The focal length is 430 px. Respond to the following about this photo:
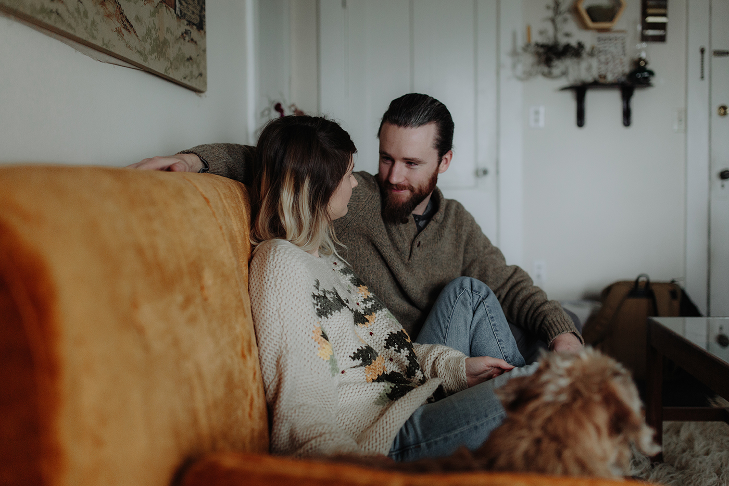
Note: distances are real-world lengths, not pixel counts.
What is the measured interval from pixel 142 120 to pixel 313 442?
868 mm

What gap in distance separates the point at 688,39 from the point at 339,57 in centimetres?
218

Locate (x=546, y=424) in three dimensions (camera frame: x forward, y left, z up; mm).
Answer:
(418, -178, -178)

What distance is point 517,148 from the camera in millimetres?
2721

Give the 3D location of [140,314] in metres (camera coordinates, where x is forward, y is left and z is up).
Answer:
(0.43, 0.23, -0.07)

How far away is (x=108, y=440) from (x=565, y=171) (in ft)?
9.57

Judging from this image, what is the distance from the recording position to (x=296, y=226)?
3.38 feet

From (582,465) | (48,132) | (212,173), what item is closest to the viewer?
(582,465)

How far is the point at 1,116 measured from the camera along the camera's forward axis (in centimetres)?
63

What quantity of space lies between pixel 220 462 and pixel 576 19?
10.3 feet

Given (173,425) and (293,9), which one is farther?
(293,9)

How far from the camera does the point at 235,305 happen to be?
0.66m

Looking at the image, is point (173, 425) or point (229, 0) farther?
point (229, 0)

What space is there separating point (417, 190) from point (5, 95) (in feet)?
4.02

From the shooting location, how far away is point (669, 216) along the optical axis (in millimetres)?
2754

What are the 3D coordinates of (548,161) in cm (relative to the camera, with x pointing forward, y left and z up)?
(277, -119, 53)

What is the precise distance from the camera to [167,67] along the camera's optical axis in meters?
1.14

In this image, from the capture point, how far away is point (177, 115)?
1.26 metres

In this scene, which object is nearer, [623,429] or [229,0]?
[623,429]

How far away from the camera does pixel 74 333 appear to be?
35cm

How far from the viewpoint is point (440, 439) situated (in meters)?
0.77

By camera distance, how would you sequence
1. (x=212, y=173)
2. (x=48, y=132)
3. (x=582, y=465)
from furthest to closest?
(x=212, y=173) → (x=48, y=132) → (x=582, y=465)

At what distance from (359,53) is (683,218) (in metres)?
2.33
